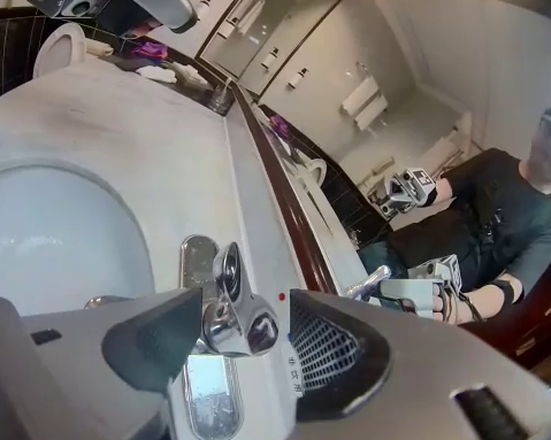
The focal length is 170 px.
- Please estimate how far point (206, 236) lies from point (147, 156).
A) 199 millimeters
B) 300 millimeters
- A
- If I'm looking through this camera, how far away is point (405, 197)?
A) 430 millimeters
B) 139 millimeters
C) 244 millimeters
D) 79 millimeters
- A
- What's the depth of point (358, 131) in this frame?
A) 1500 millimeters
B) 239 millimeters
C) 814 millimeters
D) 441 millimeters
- A
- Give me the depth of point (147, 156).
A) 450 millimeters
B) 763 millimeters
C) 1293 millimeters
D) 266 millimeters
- D
